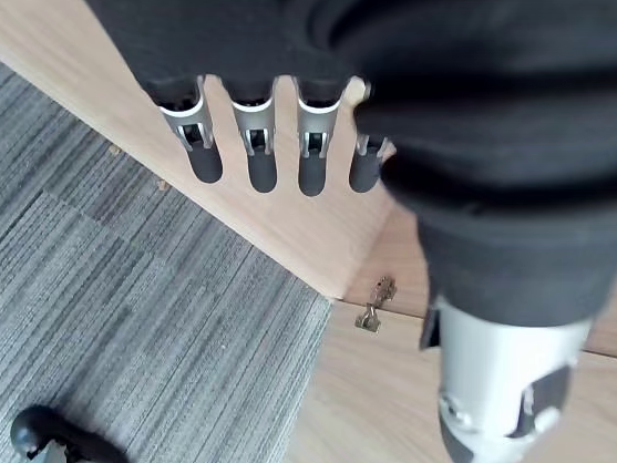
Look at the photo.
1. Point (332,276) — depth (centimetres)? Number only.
68.5
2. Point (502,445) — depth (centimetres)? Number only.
6.9
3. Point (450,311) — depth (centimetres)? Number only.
5.9
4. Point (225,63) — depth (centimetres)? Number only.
6.9
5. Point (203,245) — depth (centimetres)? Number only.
61.4
